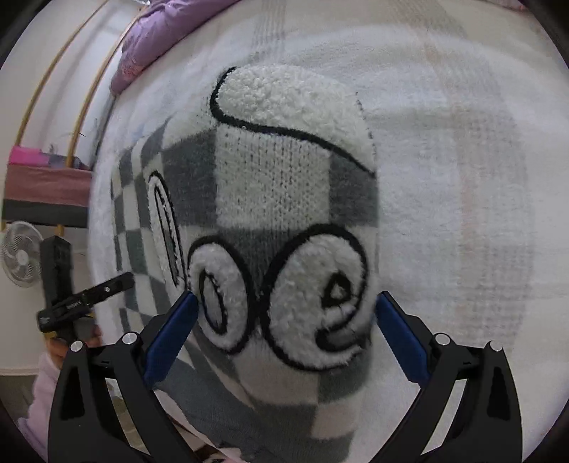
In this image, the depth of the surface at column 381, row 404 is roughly 15.2 centimetres.
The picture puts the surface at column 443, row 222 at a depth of 15.0 centimetres.
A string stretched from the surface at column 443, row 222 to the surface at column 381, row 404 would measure 18.3 centimetres.
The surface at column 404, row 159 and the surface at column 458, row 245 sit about 8.9 centimetres from each other.
